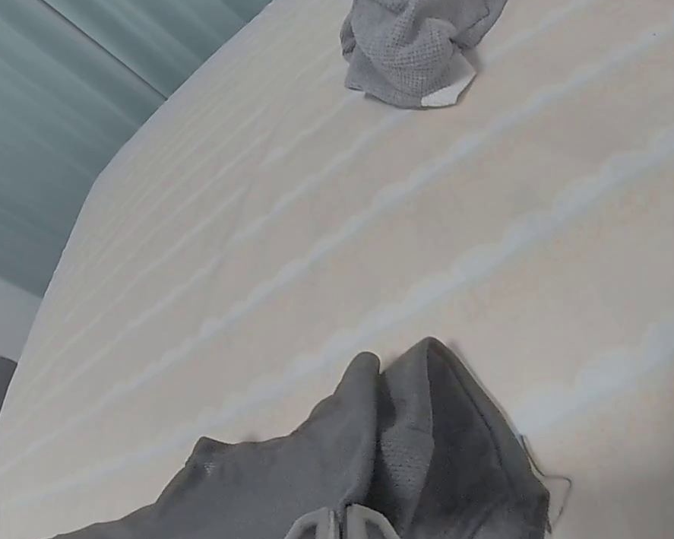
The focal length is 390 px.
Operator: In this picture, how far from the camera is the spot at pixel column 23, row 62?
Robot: The spot at pixel column 23, row 62 lies at roughly 118.1 centimetres from the camera.
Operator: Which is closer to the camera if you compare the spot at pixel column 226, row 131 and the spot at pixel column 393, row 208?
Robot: Of the spot at pixel column 226, row 131 and the spot at pixel column 393, row 208, nearest the camera position is the spot at pixel column 393, row 208.
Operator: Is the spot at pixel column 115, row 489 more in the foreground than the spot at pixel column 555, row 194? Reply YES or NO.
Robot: NO
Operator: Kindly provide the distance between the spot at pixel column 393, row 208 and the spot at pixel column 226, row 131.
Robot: From the spot at pixel column 393, row 208 to the spot at pixel column 226, row 131 it is 37.2 centimetres.
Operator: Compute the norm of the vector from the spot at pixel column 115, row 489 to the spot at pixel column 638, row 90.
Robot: A string stretched from the spot at pixel column 115, row 489 to the spot at pixel column 638, row 90 would measure 46.1 centimetres.
